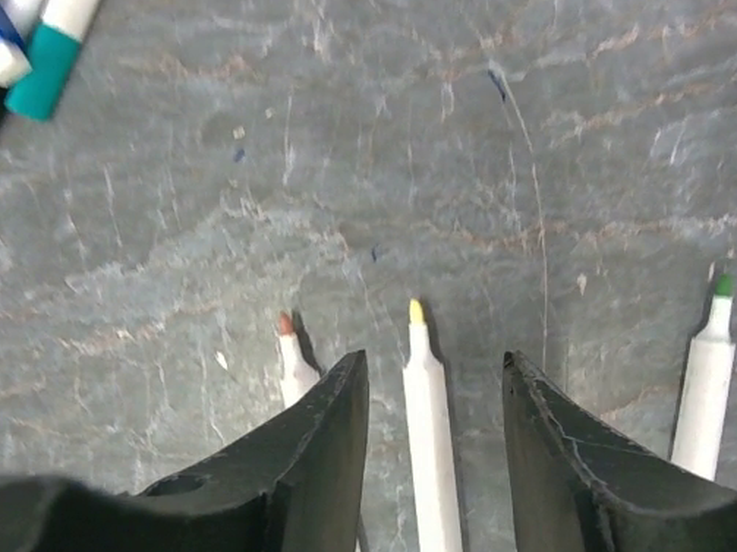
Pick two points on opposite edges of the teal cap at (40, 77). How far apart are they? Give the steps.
Physical size: about 3.0 cm
Edge pixels: (23, 116), (60, 33)
Size in pixels = sqrt((60 - 23)^2 + (116 - 33)^2) = 91 px
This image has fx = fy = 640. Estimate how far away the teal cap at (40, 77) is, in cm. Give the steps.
Depth = focal length * physical size / size in pixels = 640 * 3.0 / 91 = 21.1 cm
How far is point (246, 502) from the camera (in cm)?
6.1
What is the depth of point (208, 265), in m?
0.208
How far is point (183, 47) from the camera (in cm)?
20.9
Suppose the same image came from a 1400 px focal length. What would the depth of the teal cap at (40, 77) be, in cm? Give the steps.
Depth = focal length * physical size / size in pixels = 1400 * 3.0 / 91 = 46.2 cm
